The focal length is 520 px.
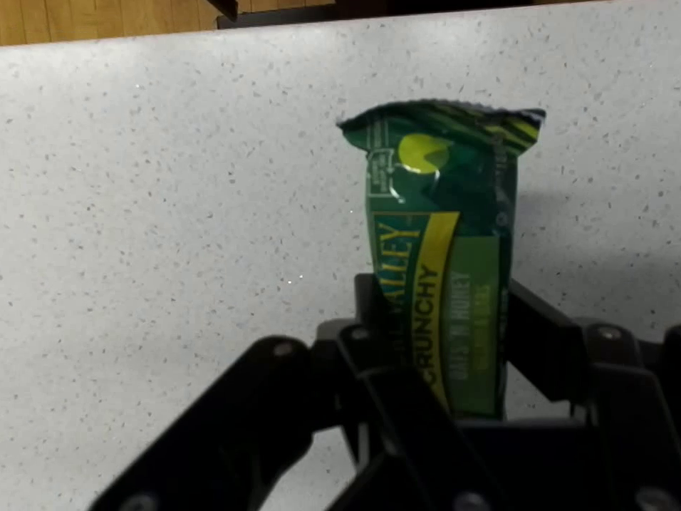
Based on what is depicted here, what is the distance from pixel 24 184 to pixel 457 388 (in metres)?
0.28

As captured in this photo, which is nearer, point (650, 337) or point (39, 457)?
point (650, 337)

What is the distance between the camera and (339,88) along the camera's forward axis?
27.0 centimetres

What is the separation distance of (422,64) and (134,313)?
0.21 meters

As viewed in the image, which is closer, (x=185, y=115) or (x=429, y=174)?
(x=429, y=174)

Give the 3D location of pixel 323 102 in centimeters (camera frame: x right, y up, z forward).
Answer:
(-0.9, 8.0, 27.2)

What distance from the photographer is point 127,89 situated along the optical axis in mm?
284

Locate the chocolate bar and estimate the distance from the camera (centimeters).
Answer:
(441, 263), 13.7 centimeters

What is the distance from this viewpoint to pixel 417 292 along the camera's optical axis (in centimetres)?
14.1

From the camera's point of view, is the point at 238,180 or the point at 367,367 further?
the point at 238,180

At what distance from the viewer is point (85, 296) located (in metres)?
0.31

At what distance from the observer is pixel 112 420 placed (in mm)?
326

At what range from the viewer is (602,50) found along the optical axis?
25.1 centimetres

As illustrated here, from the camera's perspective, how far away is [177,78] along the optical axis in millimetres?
279

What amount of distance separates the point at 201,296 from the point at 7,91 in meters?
0.16

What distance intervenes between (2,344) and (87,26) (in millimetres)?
1070

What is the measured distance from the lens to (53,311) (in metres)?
0.32

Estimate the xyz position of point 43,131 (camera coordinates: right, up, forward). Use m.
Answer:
(-0.168, 0.070, 0.294)
